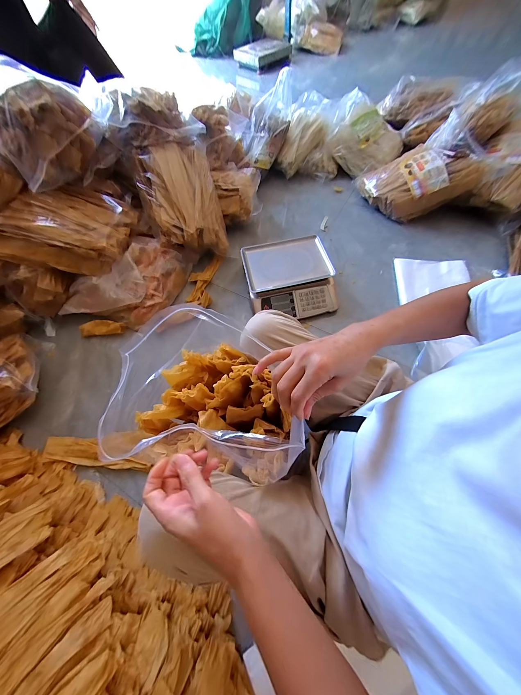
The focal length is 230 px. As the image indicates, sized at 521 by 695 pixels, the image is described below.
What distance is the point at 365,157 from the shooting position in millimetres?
1176

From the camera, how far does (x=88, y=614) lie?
0.447 m

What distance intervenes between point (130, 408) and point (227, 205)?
3.042 feet

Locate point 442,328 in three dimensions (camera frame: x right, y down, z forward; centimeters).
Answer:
(27.0, -2.8, 34.5)

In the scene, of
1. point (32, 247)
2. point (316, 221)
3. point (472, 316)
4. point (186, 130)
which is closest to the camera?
point (472, 316)

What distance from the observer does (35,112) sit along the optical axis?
707 millimetres

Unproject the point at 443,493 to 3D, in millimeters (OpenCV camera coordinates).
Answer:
(143, 115, 182)

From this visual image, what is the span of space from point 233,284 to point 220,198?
1.315ft

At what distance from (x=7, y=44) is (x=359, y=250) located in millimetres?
1916

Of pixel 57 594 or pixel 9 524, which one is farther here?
pixel 9 524

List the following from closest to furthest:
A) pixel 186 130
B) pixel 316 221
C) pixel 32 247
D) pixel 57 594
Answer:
pixel 57 594 < pixel 32 247 < pixel 186 130 < pixel 316 221

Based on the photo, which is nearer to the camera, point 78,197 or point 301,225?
point 78,197

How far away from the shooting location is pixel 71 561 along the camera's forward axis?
0.494 meters

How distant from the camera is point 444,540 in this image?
0.548 ft

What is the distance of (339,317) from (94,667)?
1.025 metres

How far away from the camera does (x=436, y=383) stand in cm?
25.3

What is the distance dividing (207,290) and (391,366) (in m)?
0.752

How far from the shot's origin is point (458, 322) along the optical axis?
33.8 cm

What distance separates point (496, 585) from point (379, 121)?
1.737 meters

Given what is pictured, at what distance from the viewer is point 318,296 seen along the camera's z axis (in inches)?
34.92

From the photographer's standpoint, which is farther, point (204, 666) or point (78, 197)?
point (78, 197)

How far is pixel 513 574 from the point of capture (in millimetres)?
132

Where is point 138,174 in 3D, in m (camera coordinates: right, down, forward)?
(-0.480, -0.681, 0.916)
